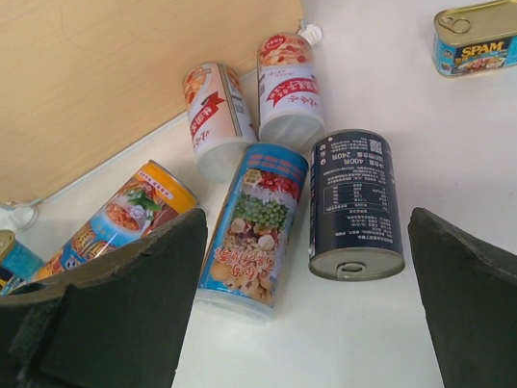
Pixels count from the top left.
Question: If the gripper must move toward the orange can seen at (152, 197), should it shift right or left in the camera image?
Answer: left

Question: If every pixel's x is replaced by image width minus x, does the orange can seen at (152, 197) then sit to the right or left of the blue can seen at (245, 258)?
Answer: right

Question: Scanning sideways across the image, starting from which edge, right or left, would the tin seen at (484, 37) turn up sooner?
Answer: right

Question: If this photo were printed as a transparency, would the tin seen at (484, 37) appear on the left or right when viewed face-up?
Answer: right

